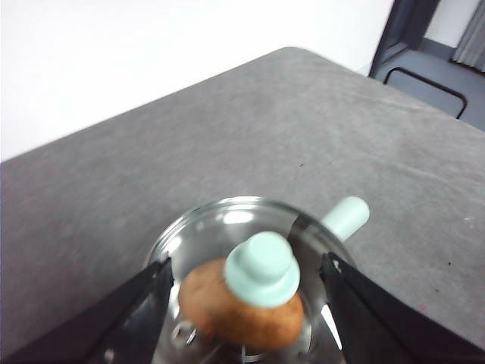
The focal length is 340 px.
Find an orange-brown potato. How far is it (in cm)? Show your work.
Pixel: (217, 314)
Endpoints: (182, 281), (298, 335)
Apparent size = sqrt((298 - 182)^2 + (335 - 281)^2) = 128 px
Actual size: about 9.2 cm
Depth = focal length * actual size / apparent size = 340 * 9.2 / 128 = 24.4 cm
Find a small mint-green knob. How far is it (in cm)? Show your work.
Pixel: (261, 269)
Endpoints: (243, 242), (283, 303)
Apparent size = sqrt((283 - 243)^2 + (303 - 242)^2) = 73 px
Actual size: about 4.5 cm
Depth = focal length * actual size / apparent size = 340 * 4.5 / 73 = 21.0 cm
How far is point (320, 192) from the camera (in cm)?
51.4
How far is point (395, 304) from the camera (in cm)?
8.5
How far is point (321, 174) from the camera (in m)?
0.54
